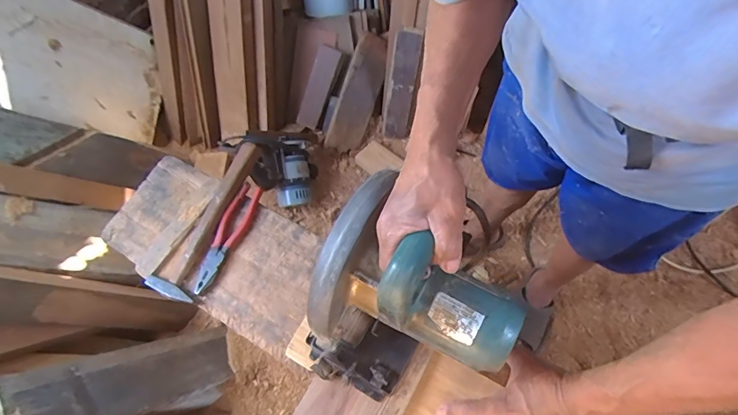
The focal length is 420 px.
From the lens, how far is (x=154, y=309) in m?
1.04

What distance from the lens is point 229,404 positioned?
0.99m

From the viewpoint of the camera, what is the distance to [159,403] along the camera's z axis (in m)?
0.82

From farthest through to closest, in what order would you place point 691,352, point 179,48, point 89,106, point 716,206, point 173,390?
point 179,48 > point 89,106 > point 173,390 > point 716,206 > point 691,352

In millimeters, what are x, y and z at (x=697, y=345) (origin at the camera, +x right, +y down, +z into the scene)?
(275, 115, 347)

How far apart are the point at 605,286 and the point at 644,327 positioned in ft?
0.44

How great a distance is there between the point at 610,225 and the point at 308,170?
83.8 cm

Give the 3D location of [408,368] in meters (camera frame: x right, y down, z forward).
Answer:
(0.049, 0.200, 0.516)

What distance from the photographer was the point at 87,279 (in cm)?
89.5

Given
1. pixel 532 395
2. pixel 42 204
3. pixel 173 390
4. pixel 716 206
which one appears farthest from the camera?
pixel 42 204

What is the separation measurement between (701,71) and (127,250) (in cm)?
75.0

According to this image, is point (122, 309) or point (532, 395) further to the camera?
point (122, 309)

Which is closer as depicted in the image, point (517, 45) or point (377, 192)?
point (377, 192)

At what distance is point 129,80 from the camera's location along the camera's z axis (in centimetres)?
125.5

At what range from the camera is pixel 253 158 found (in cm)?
71.6

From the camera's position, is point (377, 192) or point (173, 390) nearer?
point (377, 192)

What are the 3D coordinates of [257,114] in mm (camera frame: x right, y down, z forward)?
(-348, -290, 1293)

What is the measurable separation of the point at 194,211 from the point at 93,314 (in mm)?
473

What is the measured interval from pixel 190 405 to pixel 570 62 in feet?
3.23

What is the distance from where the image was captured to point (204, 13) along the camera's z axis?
123.0 centimetres

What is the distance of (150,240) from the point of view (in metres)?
0.67

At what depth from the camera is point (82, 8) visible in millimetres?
1117

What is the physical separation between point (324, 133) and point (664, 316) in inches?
44.36
